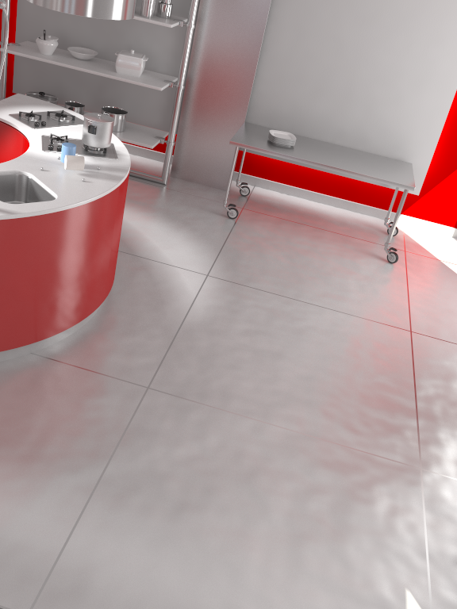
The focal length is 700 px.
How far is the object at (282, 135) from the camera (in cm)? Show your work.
Endpoints: (269, 131), (295, 137)
Actual span ≈ 23.4 cm
Span in the image = √((295 - 269)² + (137 - 131)²) = 27 px
Distance = focal length · actual span / span in the image = 700 · 23.4 / 27 = 606.7 cm
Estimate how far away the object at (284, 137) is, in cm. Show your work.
Endpoints: (268, 135), (295, 138)
Actual span ≈ 23.4 cm
Span in the image = √((295 - 268)² + (138 - 135)²) = 27 px
Distance = focal length · actual span / span in the image = 700 · 23.4 / 27 = 606.7 cm
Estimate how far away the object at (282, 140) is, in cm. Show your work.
Endpoints: (268, 137), (295, 140)
Actual span ≈ 23.8 cm
Span in the image = √((295 - 268)² + (140 - 137)²) = 27 px
Distance = focal length · actual span / span in the image = 700 · 23.8 / 27 = 617.0 cm
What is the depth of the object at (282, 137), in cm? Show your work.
Endpoints: (268, 135), (295, 138)
Actual span ≈ 23.4 cm
Span in the image = √((295 - 268)² + (138 - 135)²) = 27 px
Distance = focal length · actual span / span in the image = 700 · 23.4 / 27 = 606.7 cm
